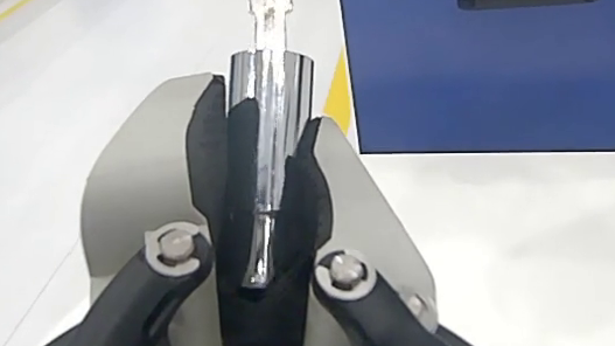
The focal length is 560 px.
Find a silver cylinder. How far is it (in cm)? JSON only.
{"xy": [275, 81], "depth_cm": 11.8}
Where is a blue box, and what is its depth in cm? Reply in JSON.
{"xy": [504, 8], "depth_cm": 61.0}
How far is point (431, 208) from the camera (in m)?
0.58
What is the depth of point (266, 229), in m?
0.11
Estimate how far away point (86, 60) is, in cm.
269.3
